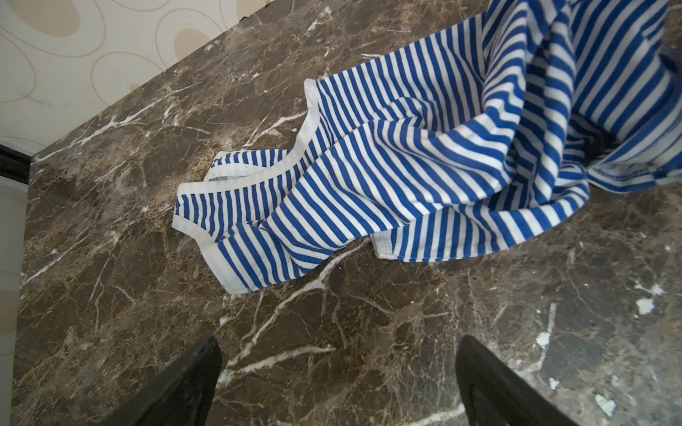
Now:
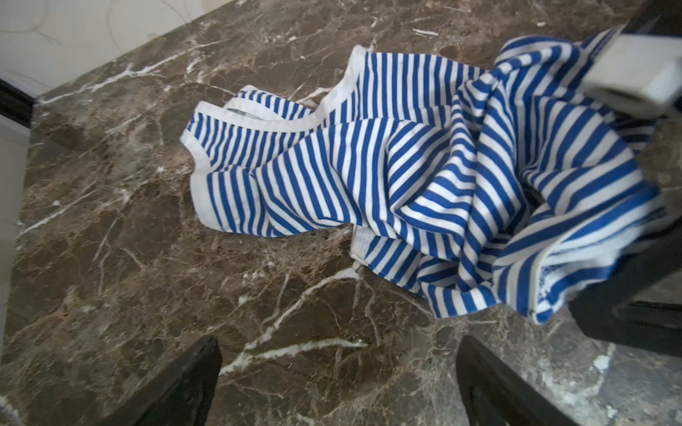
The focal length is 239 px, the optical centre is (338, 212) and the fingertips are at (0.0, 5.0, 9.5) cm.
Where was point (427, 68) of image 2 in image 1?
[372, 73]
